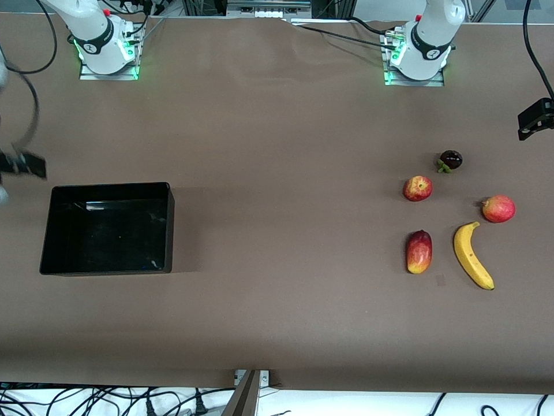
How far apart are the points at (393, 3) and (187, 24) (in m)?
1.51
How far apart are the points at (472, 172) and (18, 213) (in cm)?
136.5
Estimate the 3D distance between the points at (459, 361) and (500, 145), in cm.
67.3
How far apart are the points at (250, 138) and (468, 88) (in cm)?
74.5
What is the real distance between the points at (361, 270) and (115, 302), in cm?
68.5
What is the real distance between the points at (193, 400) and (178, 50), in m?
1.09
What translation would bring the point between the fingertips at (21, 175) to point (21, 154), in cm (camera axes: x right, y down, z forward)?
6.1, -2.9, -9.7
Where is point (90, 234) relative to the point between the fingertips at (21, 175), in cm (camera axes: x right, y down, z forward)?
1.0, 14.4, 30.1
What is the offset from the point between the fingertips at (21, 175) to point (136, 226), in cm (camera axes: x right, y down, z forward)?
13.7, 12.0, 31.1
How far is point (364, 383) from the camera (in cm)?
96.2
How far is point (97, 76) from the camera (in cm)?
127.0
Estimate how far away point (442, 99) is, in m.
1.23
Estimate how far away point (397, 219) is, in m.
1.10
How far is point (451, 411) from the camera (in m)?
0.95
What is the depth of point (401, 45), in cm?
124.5
